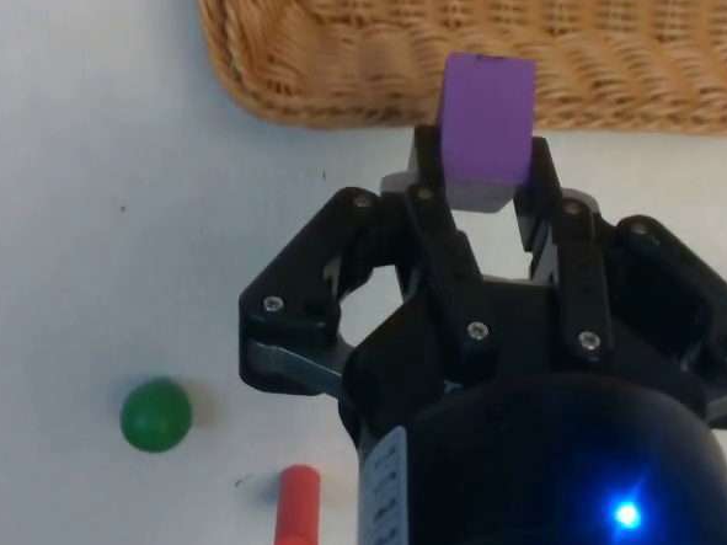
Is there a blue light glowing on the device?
Yes, near the bottom right.

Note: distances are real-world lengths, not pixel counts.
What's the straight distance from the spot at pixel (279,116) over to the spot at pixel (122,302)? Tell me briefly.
About 0.189 m.

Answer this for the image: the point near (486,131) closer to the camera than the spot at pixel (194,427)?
yes

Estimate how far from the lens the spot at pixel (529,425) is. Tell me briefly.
Depth: 0.113 m.

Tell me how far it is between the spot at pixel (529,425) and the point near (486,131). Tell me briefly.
Around 0.115 m.

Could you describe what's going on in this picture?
A black robotic gripper is holding a purple block-shaped object over a pale surface, close to the edge of a woven basket. A green ball and a red cylindrical object lie on the surface to the left and below.

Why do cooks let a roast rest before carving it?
Resting helps the meat hold on to its juices when it is sliced.

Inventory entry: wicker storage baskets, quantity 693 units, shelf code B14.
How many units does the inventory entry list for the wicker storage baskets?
The entry lists 693 units.

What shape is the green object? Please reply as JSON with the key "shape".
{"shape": "round"}

